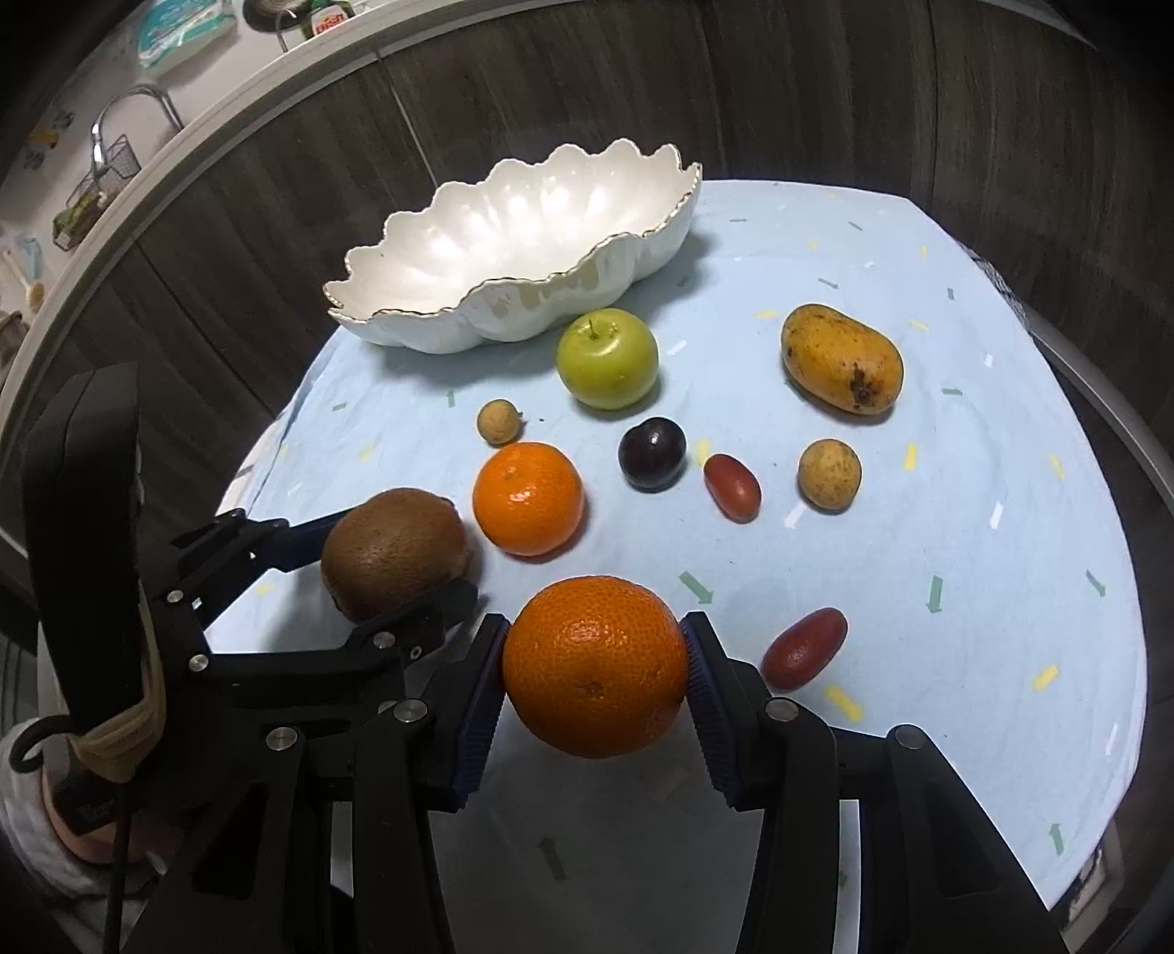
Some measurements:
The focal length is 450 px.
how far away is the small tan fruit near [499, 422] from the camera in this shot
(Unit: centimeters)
21.5 centimeters

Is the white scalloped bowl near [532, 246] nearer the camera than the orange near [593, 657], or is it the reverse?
The orange

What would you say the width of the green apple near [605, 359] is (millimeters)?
46 millimeters

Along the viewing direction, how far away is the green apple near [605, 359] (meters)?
0.191 meters

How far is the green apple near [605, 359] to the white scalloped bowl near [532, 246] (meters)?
0.229 meters

